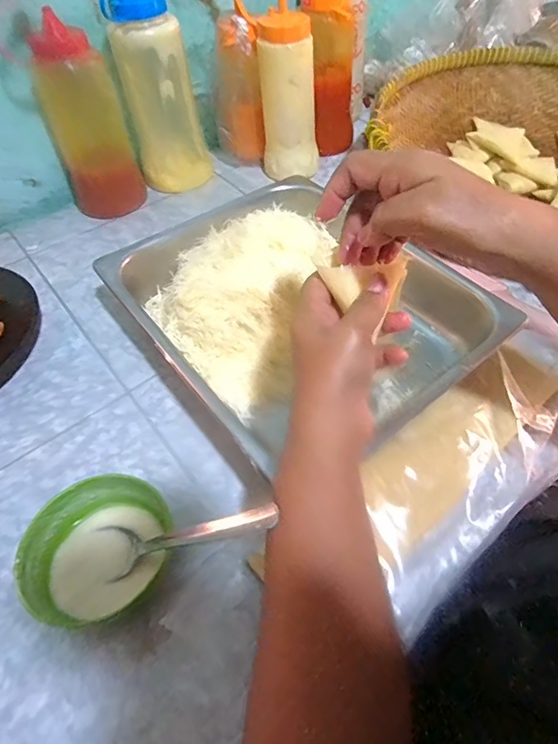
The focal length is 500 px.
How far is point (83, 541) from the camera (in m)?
0.319
